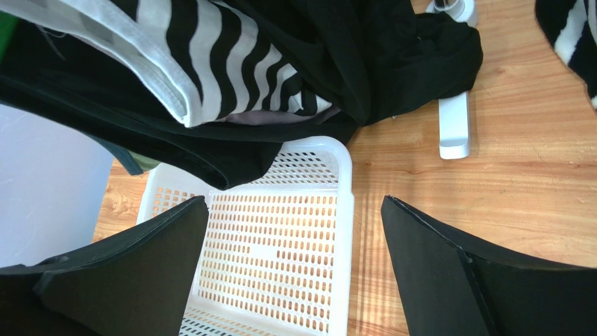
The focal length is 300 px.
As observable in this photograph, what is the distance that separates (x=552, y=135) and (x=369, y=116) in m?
0.18

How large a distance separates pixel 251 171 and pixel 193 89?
15.0 centimetres

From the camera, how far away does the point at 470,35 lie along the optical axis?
310 mm

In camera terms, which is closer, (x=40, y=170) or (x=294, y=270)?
(x=294, y=270)

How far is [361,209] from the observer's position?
39.0cm

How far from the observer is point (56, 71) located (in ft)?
0.69

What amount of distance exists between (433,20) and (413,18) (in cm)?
2.4

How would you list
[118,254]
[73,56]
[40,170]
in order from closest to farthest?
[118,254] < [73,56] < [40,170]

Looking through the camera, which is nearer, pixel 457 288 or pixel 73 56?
pixel 457 288

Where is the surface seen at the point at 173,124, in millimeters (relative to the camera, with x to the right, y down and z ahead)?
(-103, -36, 256)

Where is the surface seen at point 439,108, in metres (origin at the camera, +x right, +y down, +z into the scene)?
(0.169, -0.069, 0.349)

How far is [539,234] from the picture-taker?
288 mm

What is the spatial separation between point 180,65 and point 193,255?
0.12 meters

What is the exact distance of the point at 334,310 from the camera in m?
0.27

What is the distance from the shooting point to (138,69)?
0.622 ft

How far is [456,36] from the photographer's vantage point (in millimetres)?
313

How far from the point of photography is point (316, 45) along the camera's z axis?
23.3cm

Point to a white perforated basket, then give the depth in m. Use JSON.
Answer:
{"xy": [343, 210], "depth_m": 0.290}
